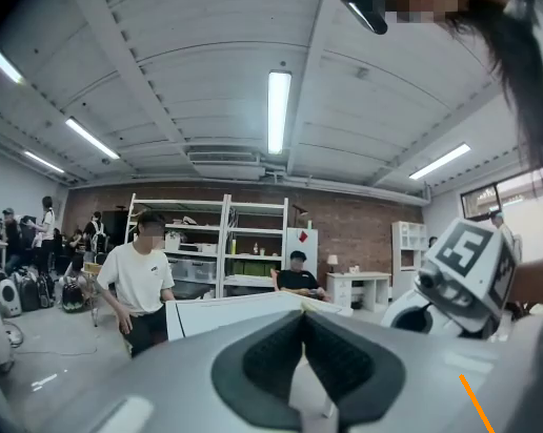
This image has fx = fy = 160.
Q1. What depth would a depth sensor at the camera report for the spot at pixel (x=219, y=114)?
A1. 7.0 feet from the camera.

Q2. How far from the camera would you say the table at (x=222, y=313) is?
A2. Around 2.2 feet.

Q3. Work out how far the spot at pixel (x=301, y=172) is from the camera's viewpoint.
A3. Roughly 11.6 feet from the viewpoint.

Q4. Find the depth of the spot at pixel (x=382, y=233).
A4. Around 10.6 feet.

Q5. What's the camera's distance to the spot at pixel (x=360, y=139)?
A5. Roughly 7.3 feet from the viewpoint.

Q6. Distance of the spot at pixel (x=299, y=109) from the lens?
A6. Somewhere near 5.7 feet.

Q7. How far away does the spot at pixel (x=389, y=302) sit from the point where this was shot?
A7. About 9.0 feet.

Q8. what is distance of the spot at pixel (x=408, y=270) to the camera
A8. The camera is 9.3 feet from the spot at pixel (x=408, y=270).

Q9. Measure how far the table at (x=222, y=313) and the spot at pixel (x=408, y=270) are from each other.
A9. It comes to 13.9 feet.

